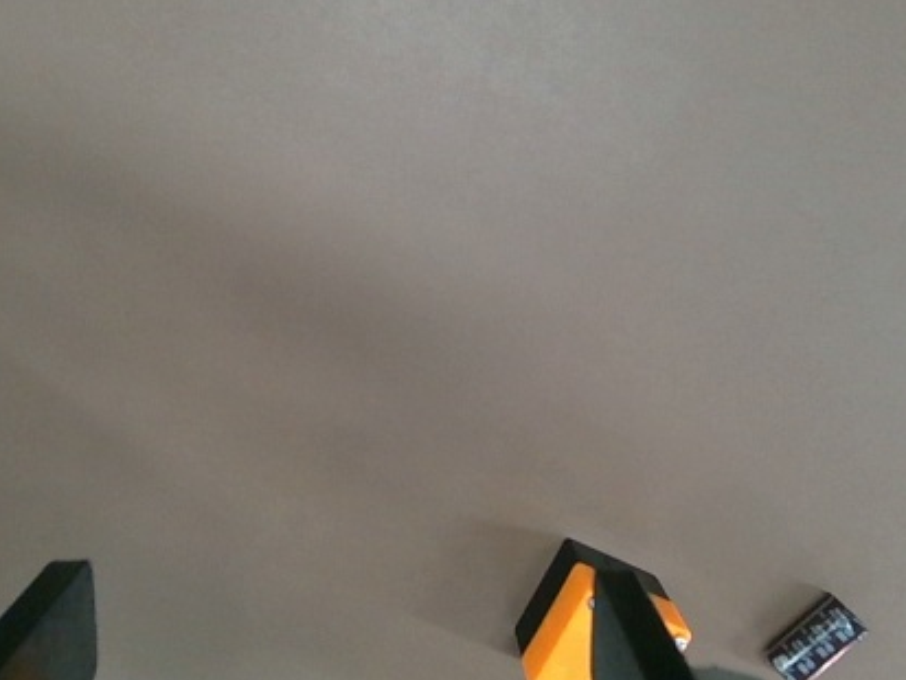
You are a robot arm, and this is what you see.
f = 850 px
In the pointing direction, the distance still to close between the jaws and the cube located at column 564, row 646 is three hundred sixteen millimetres.
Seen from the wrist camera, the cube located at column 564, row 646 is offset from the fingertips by one hundred eight millimetres to the right.
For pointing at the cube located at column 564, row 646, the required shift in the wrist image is down.
